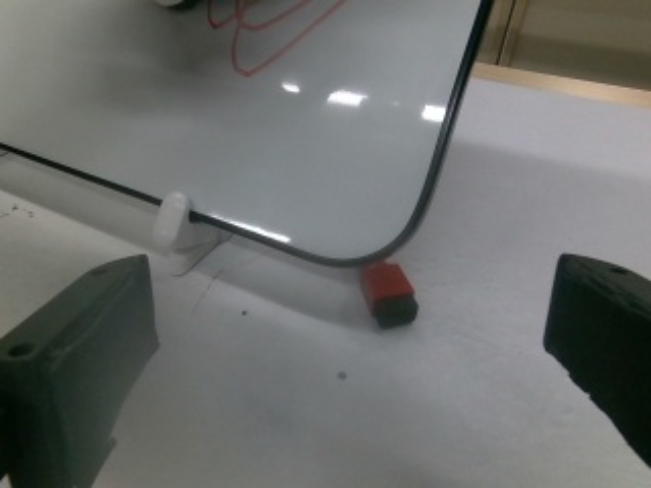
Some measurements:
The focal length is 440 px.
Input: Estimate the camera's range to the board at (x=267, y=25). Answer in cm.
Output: 16.6
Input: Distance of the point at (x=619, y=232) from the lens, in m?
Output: 0.212
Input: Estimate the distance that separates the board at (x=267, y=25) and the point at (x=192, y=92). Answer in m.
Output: 0.040
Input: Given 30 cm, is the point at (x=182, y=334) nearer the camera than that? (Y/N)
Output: Y.
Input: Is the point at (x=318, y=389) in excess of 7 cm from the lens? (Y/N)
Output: Y.
